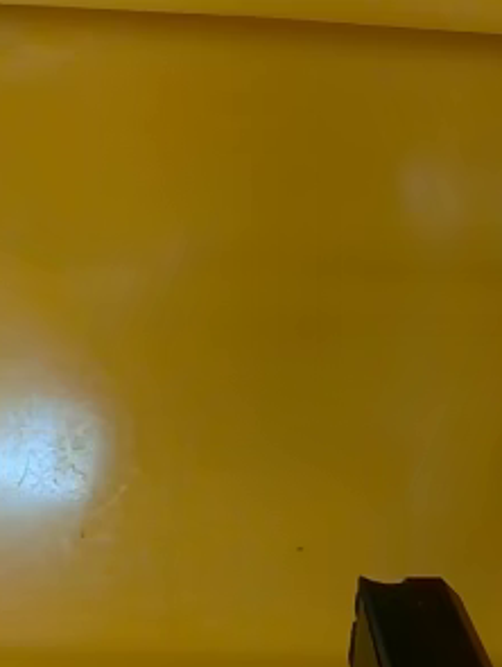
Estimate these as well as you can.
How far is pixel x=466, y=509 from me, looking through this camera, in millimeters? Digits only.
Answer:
307
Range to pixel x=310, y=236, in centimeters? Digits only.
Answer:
25.2
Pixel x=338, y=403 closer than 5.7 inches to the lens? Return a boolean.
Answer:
False
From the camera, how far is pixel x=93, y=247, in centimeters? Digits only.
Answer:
24.7
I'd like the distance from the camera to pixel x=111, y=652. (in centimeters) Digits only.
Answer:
32.2
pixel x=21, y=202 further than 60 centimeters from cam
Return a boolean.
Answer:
False
